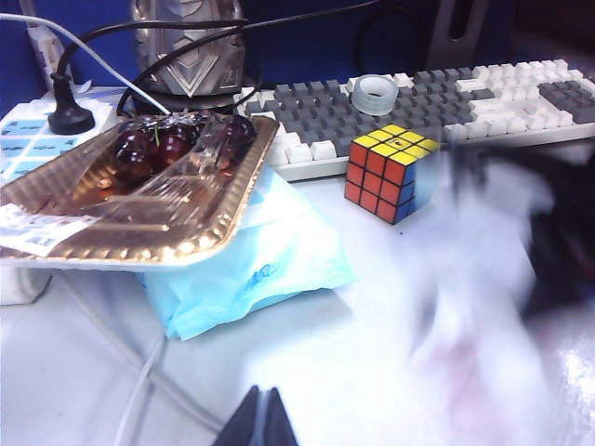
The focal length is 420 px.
Along the camera's viewing axis, point <231, 31> is 16 inches out.
Along the camera's viewing axis, point <231, 14> is 17 inches out.
Along the camera's viewing axis, point <578, 126> is 18 inches out.
Along the camera's viewing axis, point <312, 417> is 9 inches out.
Along the camera's viewing axis, point <144, 251> is 7 inches out.
Along the camera's viewing axis, point <384, 285> is 11 inches out.
The distance from the camera to point <298, 409> comes out to 9 inches.
The distance of point <298, 409> from point <231, 14> is about 15 inches.
